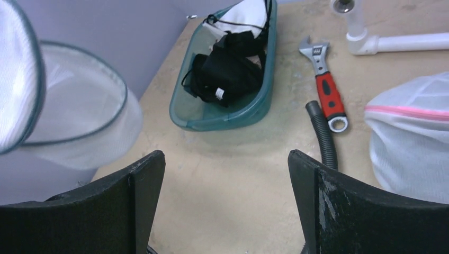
(1) Left or right: where is the pink zipper at [416, 113] relative to the jaws? Tell me briefly.
Solution: Looks like right.
(2) Compute the depth of the pink zipper at [416, 113] in camera coordinates. Roughly is fine. Answer in a sentence.
Solution: It's 10 inches away.
